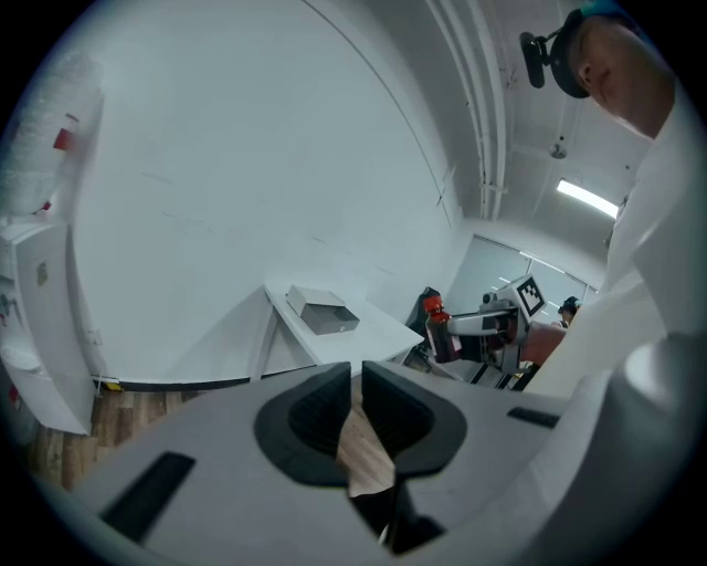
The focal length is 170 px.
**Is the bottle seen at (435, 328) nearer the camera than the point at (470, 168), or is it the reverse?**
bottle seen at (435, 328)

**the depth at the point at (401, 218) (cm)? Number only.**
130.4

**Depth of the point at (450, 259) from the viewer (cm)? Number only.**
271.6

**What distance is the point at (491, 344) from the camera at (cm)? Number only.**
22.3

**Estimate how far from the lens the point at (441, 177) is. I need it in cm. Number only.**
154.6

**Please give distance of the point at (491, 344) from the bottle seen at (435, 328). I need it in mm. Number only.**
111

